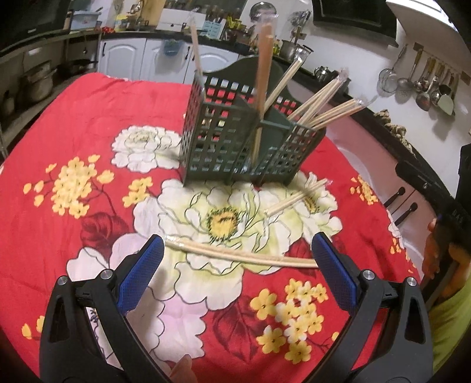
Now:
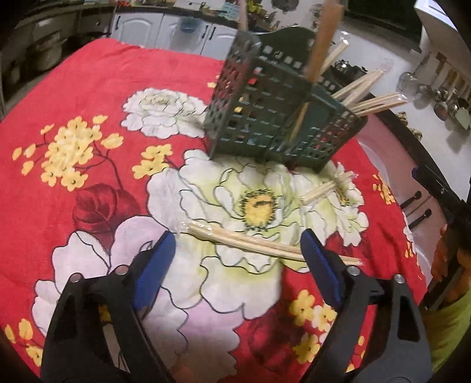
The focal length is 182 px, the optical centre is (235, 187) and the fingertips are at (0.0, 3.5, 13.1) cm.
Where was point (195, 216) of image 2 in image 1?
[170, 232]
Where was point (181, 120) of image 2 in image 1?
[159, 154]
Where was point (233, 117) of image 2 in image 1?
[196, 152]
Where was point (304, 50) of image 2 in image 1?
[253, 80]
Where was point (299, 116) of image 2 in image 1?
[255, 140]
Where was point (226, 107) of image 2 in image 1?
[189, 143]
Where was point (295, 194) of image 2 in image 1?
[260, 208]
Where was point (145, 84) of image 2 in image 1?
[129, 122]
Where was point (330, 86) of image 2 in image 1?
[291, 104]
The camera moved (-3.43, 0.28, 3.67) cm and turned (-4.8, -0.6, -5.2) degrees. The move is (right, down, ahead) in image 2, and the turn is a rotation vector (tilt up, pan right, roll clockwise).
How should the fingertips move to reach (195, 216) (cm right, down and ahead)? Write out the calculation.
Same point in image 1: (170, 232)
Lens distortion: too large to triangulate
Depth by eye ≈ 12.9 cm
Right of the camera = (x - centre x) × depth / focal length = (195 - 235) × 12.9 / 182 = -2.8 cm
Down from the camera = (y - centre y) × depth / focal length = (216 - 187) × 12.9 / 182 = 2.1 cm
Offset = (right, down, depth) - fingertips = (-2.8, 2.1, 12.9) - (0.0, 3.5, 13.1) = (-2.8, -1.4, -0.2) cm
If I closed now, would that point be between the fingertips? maybe
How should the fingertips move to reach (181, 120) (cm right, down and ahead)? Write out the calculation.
Same point in image 1: (159, 154)
Lens distortion: too large to triangulate
Depth by eye ≈ 18.9 cm
Right of the camera ≈ -6.1 cm
Down from the camera ≈ -7.6 cm
Offset = (right, down, depth) - fingertips = (-6.1, -7.6, 18.9) - (0.0, 3.5, 13.1) = (-6.1, -11.1, 5.8) cm
If I closed now, would that point be between the fingertips? no
